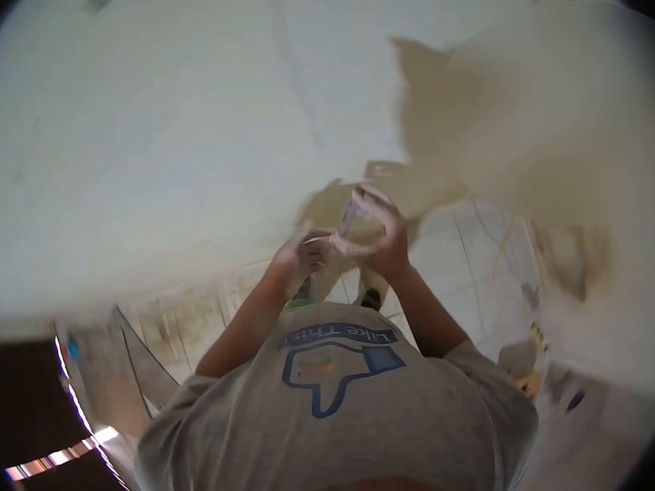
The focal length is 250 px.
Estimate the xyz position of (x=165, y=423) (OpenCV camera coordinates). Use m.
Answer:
(-0.166, 0.188, 0.171)

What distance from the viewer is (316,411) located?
206 mm

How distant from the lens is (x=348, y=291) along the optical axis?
141.4 centimetres

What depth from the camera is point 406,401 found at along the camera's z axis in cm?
20.6

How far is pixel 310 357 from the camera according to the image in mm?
303

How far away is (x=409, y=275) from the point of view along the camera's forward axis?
377 mm

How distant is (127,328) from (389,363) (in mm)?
1958

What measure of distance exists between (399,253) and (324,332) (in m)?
0.16

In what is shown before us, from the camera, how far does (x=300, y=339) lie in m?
0.36

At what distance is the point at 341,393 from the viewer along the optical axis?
0.23 m

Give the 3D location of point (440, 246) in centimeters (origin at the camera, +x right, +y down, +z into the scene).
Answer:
(71.3, 0.9, 148.4)

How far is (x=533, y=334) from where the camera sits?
93.4cm

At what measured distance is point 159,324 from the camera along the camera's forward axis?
1.40 meters

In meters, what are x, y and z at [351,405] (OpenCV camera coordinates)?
(0.024, 0.157, 0.211)
